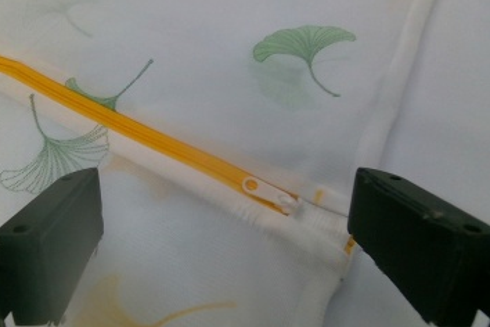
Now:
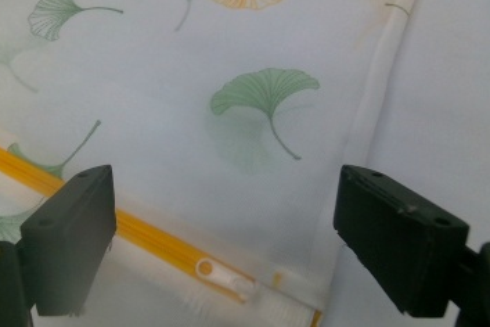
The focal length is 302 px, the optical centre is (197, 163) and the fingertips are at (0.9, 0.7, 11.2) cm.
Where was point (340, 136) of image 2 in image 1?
[377, 77]
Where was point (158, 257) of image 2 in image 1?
[207, 175]
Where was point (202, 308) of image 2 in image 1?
[249, 218]
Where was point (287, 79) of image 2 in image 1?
[324, 33]
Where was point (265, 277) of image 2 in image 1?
[307, 194]
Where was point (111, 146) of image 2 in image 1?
[161, 81]
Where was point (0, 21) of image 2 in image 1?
out of view
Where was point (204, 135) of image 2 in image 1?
[247, 77]
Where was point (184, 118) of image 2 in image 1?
[229, 62]
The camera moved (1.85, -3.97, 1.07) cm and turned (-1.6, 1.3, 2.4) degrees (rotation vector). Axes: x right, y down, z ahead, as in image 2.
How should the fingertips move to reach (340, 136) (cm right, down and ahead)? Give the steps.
Match in image 1: (377, 77)
Lens distortion: small
With the camera's turn undone = (377, 77) rotated by (1.6, -1.3, -2.4) degrees = (365, 62)
Shift in y = 62 - 136 = -74 px
Pixels from centre = 62 - 163 = -101 px
Depth = (focal length · move down - pixels from centre · move ahead) / shift = (302 · (-3.97) - (-101) · 1.07) / (-74) = (-1198.94 - (-108.07)) / (-74) = -1090.87 / (-74) = 14.7 cm
Right of the camera = (x - centre x) · depth / focal length = (340 - 197) · 14.7 / 302 = 7.0 cm
Down from the camera = (y - centre y) · depth / focal length = (136 - 163) · 14.7 / 302 = -1.3 cm
From the fingertips = (right, down, depth) - fingertips = (7.0, -1.3, 14.7) - (0.9, 0.7, 11.2) = (6.1, -2.0, 3.5) cm
Between the fingers? no
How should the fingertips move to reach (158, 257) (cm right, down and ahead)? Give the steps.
Match in image 1: (207, 175)
Lens distortion: small
With the camera's turn undone = (207, 175) rotated by (1.6, -1.3, -2.4) degrees = (200, 166)
Shift in y = 166 - 257 = -91 px
Pixels from centre = 166 - 163 = 3 px
Depth = (focal length · move down - pixels from centre · move ahead) / shift = (302 · (-3.97) - 3 · 1.07) / (-91) = (-1198.94 - 3.21) / (-91) = -1202.15 / (-91) = 13.2 cm
Right of the camera = (x - centre x) · depth / focal length = (158 - 197) · 13.2 / 302 = -1.7 cm
Down from the camera = (y - centre y) · depth / focal length = (257 - 163) · 13.2 / 302 = 4.1 cm
From the fingertips = (right, down, depth) - fingertips = (-1.7, 4.1, 13.2) - (0.9, 0.7, 11.2) = (-2.6, 3.4, 2.0) cm
Between the fingers? no
